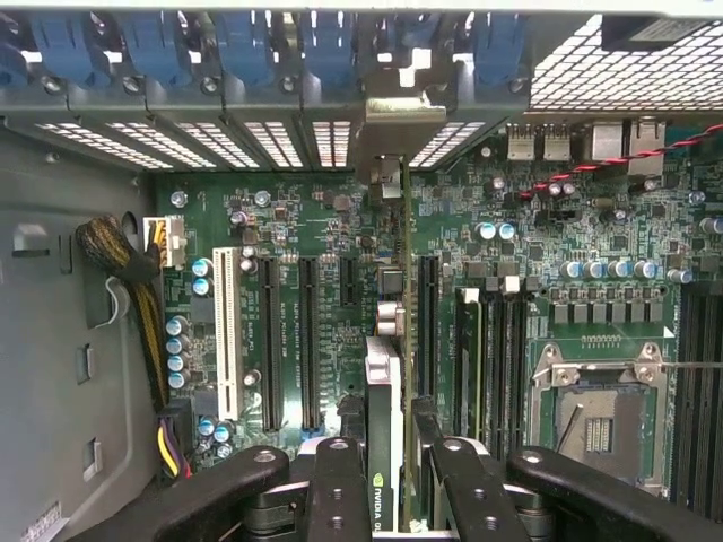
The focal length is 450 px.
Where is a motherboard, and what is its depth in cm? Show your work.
Position in the image: (550, 287)
Opposite edges: (164, 290), (705, 324)
Size in the image = sqrt((705 - 164)^2 + (324 - 290)^2) = 542 px
True size: about 28.8 cm
Depth = focal length * true size / size in the image = 450 * 28.8 / 542 = 23.9 cm
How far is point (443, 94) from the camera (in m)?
0.12
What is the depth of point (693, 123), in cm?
20.9
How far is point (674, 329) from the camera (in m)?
0.24
